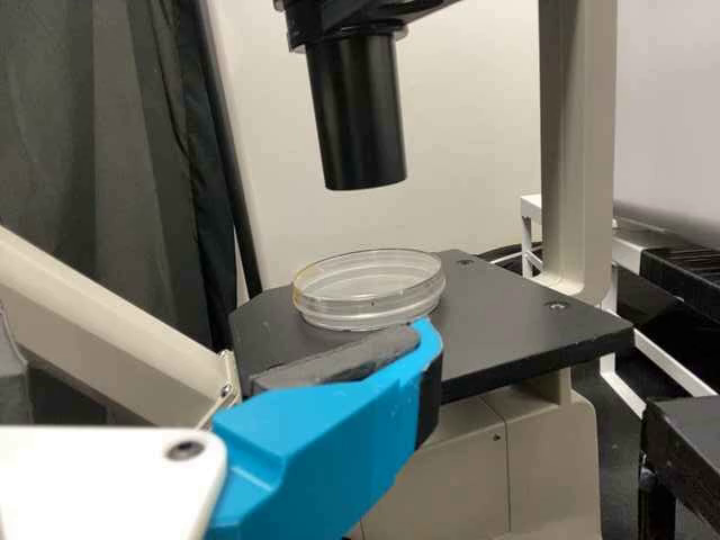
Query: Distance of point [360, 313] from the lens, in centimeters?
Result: 29.3 cm
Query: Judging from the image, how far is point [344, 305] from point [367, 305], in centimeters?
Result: 1.3 cm
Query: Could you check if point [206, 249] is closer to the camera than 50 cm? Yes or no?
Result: no
